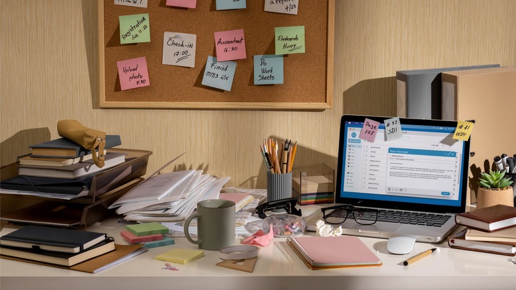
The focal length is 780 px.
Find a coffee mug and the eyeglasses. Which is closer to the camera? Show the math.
Coffee mug: pixel (213, 224), depth ≈ 160.0 cm
Eyeglasses: pixel (347, 212), depth ≈ 177.0 cm
Compare the depths: 160.0 < 177.0
Closer to the camera: coffee mug
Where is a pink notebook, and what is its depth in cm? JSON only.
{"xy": [333, 251], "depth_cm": 155.6}
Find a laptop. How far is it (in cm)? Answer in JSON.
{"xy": [401, 178], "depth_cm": 180.4}
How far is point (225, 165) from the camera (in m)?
2.075
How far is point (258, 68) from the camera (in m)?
2.008
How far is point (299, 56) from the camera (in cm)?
200.8
